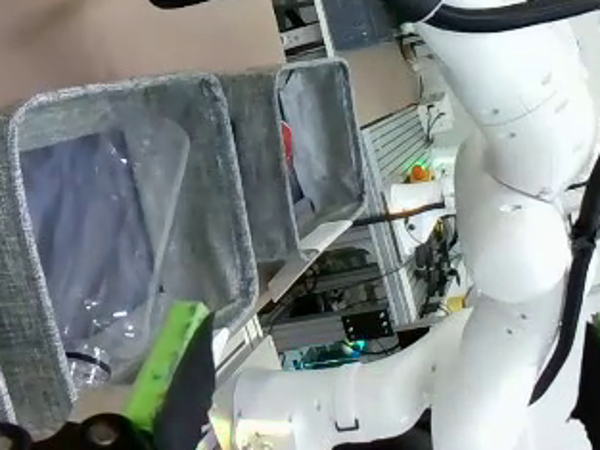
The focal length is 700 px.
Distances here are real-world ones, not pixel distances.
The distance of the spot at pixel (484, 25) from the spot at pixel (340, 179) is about 29.1 inches.
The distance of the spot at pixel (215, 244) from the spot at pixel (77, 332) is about 8.4 inches.
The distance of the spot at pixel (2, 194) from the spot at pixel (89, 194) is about 9.2 inches.
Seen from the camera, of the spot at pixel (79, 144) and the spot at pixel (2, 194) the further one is the spot at pixel (79, 144).
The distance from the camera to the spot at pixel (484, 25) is 15.7 inches.
